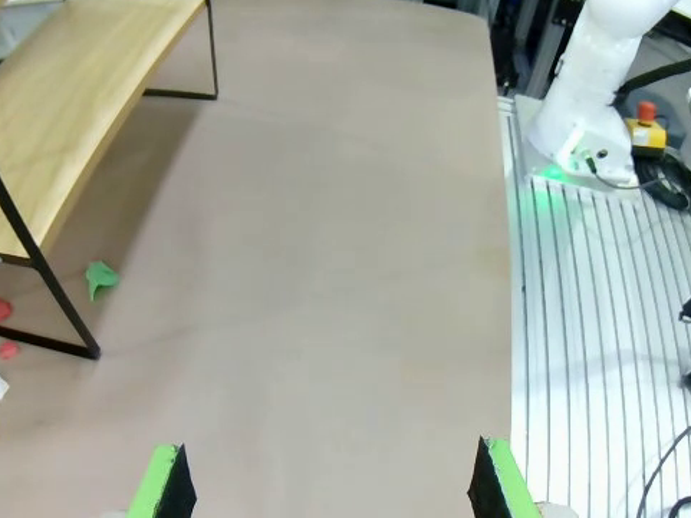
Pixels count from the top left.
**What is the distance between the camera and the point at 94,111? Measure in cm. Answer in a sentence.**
The depth of the point at 94,111 is 42.0 cm.

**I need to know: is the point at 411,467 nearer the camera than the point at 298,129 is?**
Yes

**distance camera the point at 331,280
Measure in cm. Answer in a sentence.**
The distance from the camera to the point at 331,280 is 53.0 cm.

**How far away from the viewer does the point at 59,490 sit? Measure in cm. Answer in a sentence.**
The photo places the point at 59,490 at a depth of 37.2 cm.

